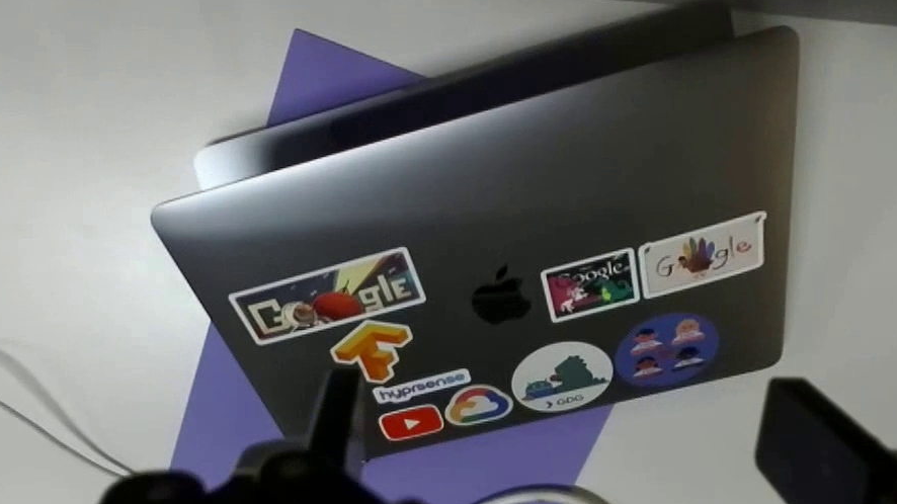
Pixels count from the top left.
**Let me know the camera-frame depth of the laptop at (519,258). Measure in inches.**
Depth: 15.0 inches.

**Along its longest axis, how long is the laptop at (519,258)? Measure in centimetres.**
It's about 30.0 centimetres long.

